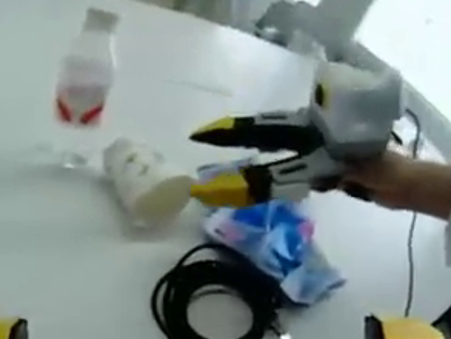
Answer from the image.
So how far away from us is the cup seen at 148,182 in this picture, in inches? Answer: 11.6 in.
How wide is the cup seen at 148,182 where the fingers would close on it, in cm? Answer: 6.3 cm.
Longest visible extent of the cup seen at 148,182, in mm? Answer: 94 mm.
